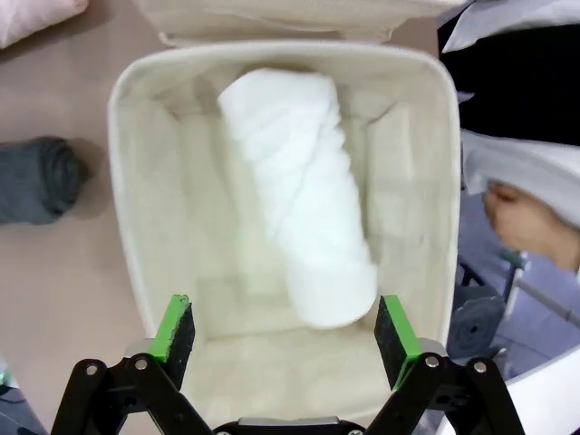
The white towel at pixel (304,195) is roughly 75 mm across.
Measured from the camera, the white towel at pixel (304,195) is 227 mm away.
